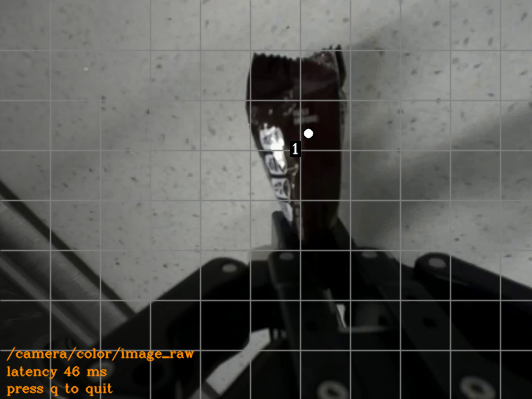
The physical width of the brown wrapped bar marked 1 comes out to 28 mm.
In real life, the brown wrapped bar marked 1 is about 55 mm long.
